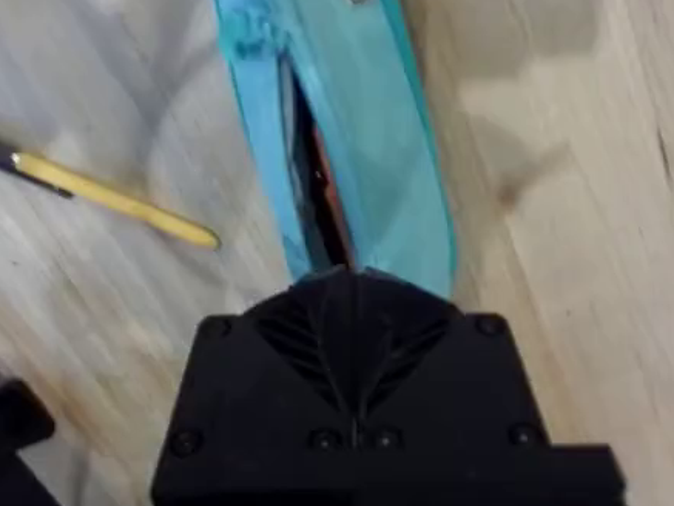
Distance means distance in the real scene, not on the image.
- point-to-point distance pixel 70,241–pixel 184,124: 10cm.
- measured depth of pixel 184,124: 30cm.
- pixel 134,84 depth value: 29cm.
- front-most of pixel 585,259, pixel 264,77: Pixel 264,77.
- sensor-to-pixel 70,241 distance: 33cm.
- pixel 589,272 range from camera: 33cm.
